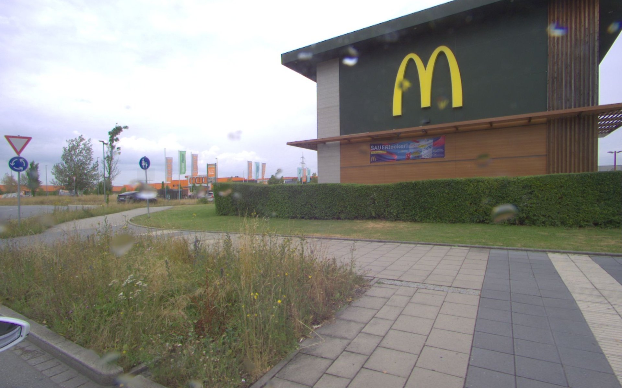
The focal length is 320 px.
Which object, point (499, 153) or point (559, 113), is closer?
point (559, 113)

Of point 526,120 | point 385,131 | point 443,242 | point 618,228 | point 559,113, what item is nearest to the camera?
point 443,242

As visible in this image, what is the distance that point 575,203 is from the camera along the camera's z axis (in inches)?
331

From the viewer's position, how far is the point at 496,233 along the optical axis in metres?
7.99

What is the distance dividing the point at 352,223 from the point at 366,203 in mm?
1064

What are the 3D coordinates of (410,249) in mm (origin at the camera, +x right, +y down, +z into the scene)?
(2099, 995, 6700)

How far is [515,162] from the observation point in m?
14.2

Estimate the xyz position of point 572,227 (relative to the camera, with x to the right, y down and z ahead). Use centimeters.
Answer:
(695, 72, 848)

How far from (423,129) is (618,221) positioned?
8.59 metres

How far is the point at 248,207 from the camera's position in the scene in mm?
15211

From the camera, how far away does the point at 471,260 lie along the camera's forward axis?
5503 millimetres

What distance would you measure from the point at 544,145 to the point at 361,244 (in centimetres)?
1131

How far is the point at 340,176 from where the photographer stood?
19.0m

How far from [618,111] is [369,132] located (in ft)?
33.5

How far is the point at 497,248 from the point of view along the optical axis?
6.20 m

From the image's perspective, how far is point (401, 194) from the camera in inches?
430

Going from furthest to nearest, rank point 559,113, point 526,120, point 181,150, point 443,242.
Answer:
point 181,150, point 526,120, point 559,113, point 443,242

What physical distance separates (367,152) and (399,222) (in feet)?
25.4

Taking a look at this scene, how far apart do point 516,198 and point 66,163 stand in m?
65.5

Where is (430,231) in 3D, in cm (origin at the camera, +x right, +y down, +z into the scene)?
(333, 84, 889)

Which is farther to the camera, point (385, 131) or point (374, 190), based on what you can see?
point (385, 131)

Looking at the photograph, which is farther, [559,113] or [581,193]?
[559,113]

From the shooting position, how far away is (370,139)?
17904mm
